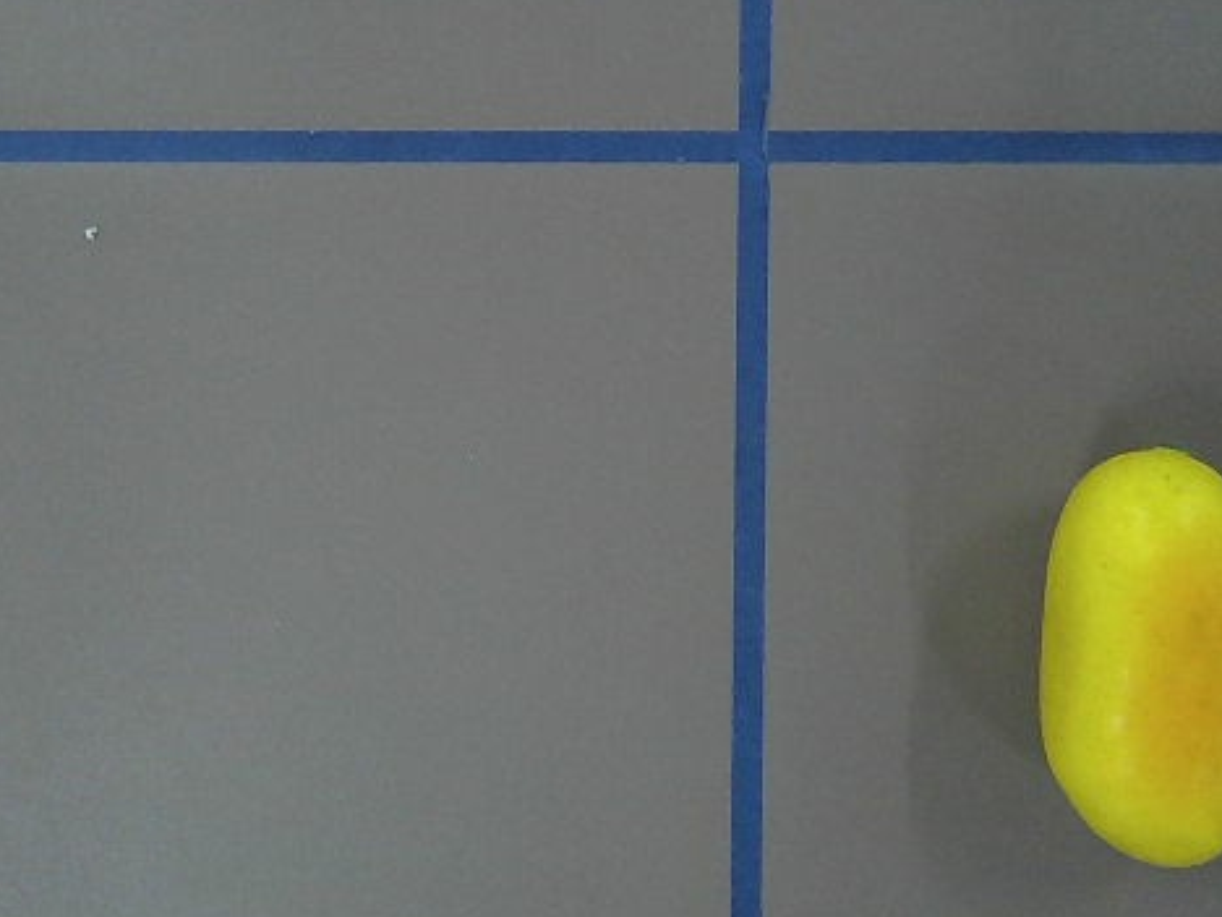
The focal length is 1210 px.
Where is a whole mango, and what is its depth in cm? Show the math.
Position in the image: (1158, 657)
Endpoints: (1146, 859), (1173, 450)
Span in the image = √((1173 - 1146)² + (859 - 450)²) = 410 px
True span ≈ 11.6 cm
Distance = focal length · true span / span in the image = 1210 · 11.6 / 410 = 34.2 cm
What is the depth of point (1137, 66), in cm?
37.3
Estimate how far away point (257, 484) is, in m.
0.378
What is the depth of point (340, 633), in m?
0.381
